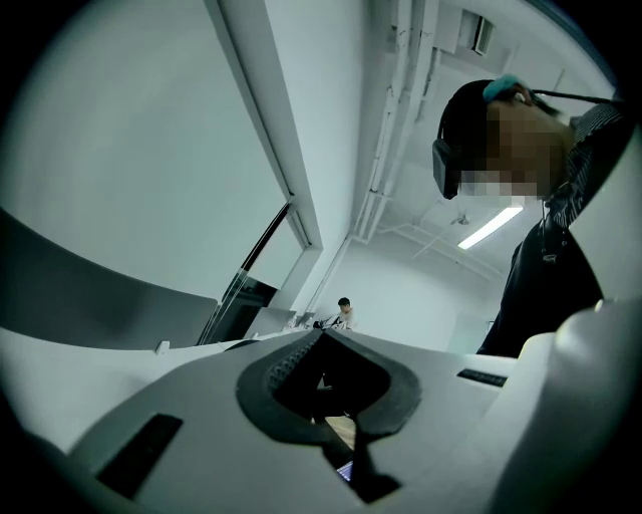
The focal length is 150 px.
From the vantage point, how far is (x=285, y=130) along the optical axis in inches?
23.53

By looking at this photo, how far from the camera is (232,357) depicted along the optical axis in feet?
0.207

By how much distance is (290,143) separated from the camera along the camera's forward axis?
66.7 cm

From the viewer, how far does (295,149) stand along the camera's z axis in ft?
2.286
